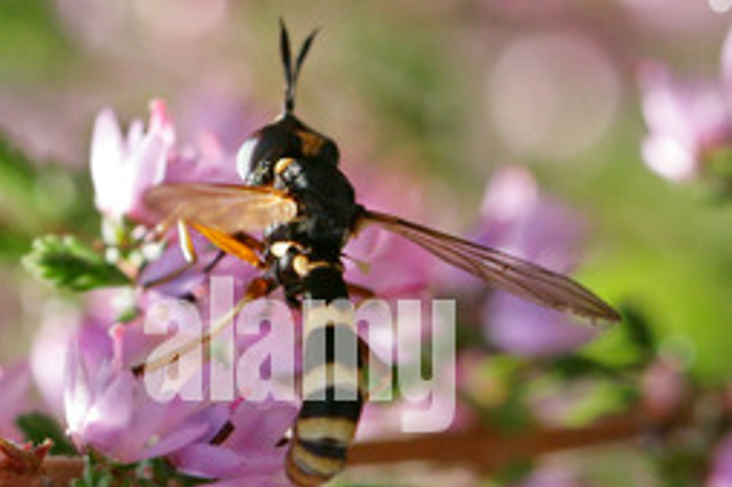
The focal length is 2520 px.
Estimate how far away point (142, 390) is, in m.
0.068
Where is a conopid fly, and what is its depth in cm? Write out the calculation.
Position in the image: (315, 263)
Edge pixels: (240, 148), (597, 321)
Span in pixels = sqrt((597 - 240)**2 + (321 - 148)**2) = 397 px
Physical span ~ 1.1 cm
Depth = focal length * physical span / span in pixels = 2520 * 1.1 / 397 = 7.0 cm
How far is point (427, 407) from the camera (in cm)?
8.5
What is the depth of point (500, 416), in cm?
8.5
